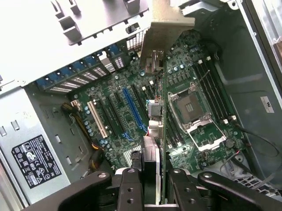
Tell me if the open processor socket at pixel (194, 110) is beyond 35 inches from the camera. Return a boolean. False
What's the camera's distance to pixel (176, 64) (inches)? 15.3 inches.
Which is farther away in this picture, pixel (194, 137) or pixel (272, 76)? I'd go with pixel (194, 137).
